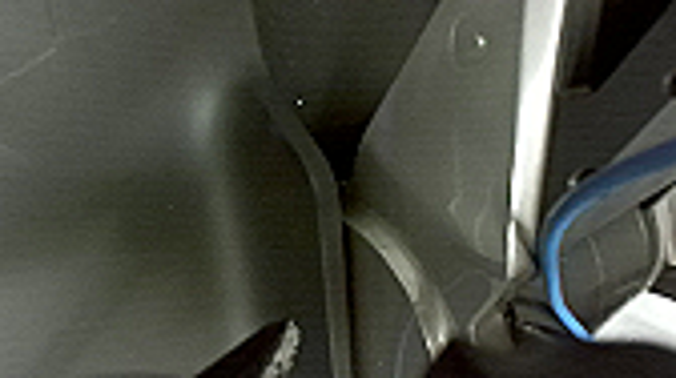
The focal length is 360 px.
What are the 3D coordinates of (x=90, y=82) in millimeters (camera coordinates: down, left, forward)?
(-44, 90, 133)

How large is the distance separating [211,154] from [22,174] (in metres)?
0.065

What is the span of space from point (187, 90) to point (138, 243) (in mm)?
66

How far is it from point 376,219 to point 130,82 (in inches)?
4.33

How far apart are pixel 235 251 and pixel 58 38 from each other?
4.10 inches

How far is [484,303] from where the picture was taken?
122 mm

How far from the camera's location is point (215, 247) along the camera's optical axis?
0.163 meters

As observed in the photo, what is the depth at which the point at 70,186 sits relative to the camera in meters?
0.134

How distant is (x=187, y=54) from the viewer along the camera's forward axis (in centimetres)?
14.9

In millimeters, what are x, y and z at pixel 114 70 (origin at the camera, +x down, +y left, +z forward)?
(-49, 83, 137)

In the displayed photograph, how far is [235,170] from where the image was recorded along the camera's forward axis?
6.18 inches

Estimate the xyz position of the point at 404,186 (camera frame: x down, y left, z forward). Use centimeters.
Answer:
(-0.5, -2.6, 13.3)

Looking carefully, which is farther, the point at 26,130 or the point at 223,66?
the point at 223,66

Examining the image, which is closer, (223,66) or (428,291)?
(428,291)

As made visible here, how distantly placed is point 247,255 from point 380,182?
70mm

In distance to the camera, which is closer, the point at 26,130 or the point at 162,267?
the point at 26,130

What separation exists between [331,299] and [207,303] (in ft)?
0.193

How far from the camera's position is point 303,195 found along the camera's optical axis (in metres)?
0.142

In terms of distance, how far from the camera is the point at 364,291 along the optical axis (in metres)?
0.151

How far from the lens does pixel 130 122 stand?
5.57 inches

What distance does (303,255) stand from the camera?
0.493 feet
